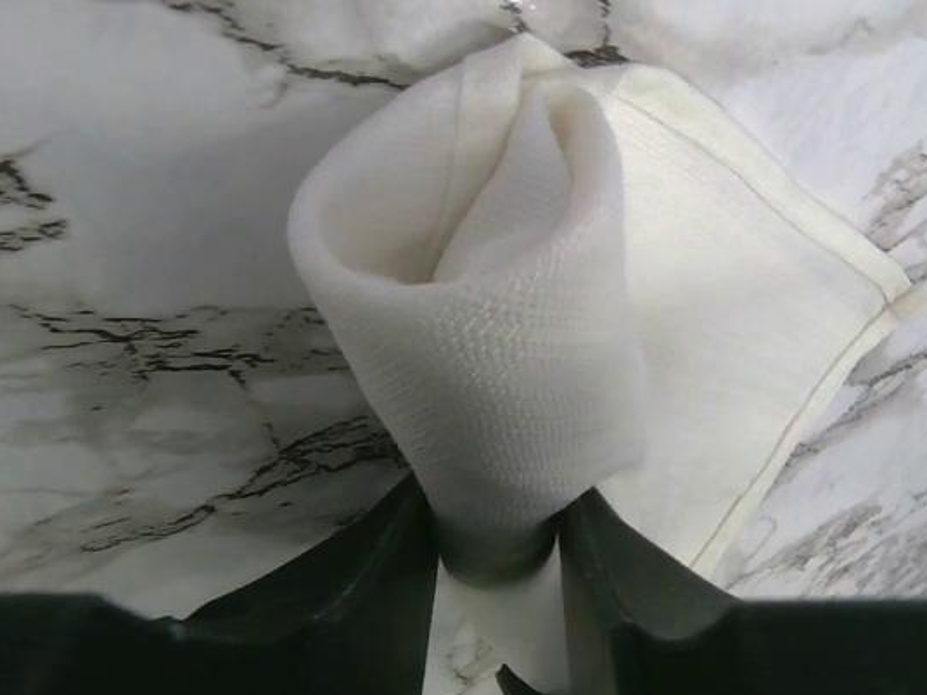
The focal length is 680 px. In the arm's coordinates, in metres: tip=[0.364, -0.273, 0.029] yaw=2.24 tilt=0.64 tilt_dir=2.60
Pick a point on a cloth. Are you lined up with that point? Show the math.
Cloth: pixel (575, 284)
Going straight down, the gripper lands at: (498, 480)
Offset right in the image ≈ 0.000 m
Offset up in the image ≈ 0.059 m
Image right, in the arm's axes = (cos(yaw), sin(yaw)) = (cos(2.24), sin(2.24)) = (-0.620, 0.784)
Image up, in the arm's axes = (-sin(yaw), cos(yaw)) = (-0.784, -0.620)
Move = offset right × image right + offset up × image up = 0.000 × (-0.620, 0.784) + 0.059 × (-0.784, -0.620) = (-0.046, -0.037) m
Target = tip + move = (0.364, -0.273) + (-0.046, -0.037) = (0.318, -0.310) m
Distance to move = √((-0.046)² + (-0.037)²) = 0.059 m
Lined up (within 0.02 m)? 0.059 ≥ 0.02, so no
